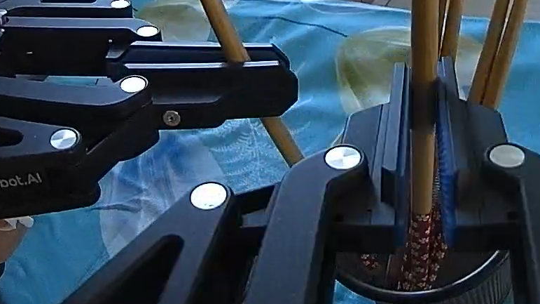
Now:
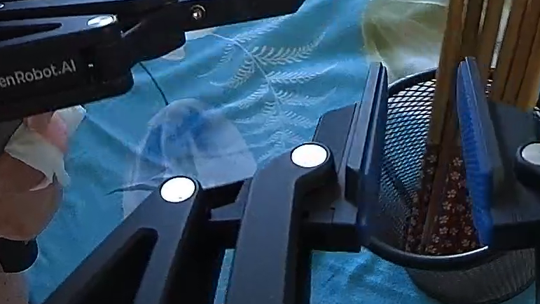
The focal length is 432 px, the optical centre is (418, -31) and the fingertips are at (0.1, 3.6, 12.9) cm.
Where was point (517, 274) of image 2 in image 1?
[482, 300]
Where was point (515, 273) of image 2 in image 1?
[481, 299]
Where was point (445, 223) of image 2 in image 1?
[412, 260]
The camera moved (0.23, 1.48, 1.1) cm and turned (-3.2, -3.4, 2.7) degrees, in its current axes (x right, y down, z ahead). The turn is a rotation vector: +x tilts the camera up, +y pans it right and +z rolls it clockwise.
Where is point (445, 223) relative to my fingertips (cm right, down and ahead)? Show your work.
In image 1: (412, 260)
Lens distortion: too large to triangulate
Estimated depth ≈ 16.4 cm
Right of the camera ≈ 1.2 cm
Down from the camera ≈ 11.0 cm
Offset = (right, down, depth) − fingertips = (1.2, 11.0, 16.4) − (0.1, 3.6, 12.9) = (1.1, 7.4, 3.5) cm
Between the fingers? no
